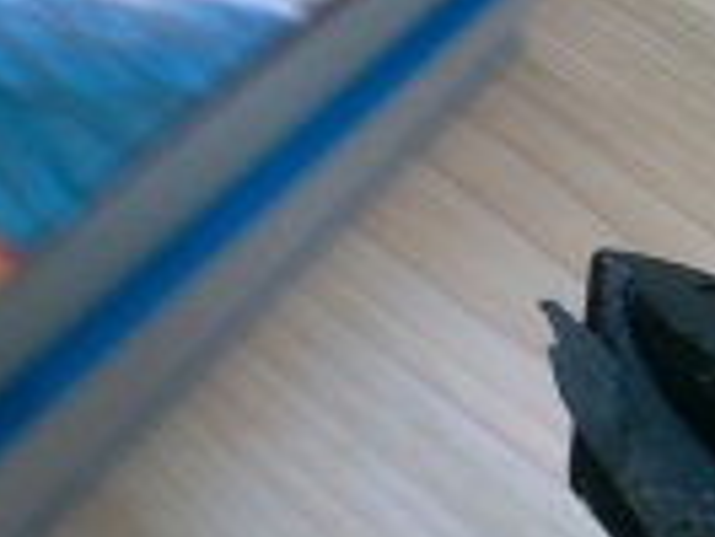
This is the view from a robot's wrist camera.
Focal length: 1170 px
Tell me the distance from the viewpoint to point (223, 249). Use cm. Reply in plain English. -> It's about 14.2 cm away.
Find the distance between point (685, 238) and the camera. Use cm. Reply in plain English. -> It's roughly 20.1 cm from the lens.
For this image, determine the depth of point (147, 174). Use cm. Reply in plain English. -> It's about 12.0 cm away.
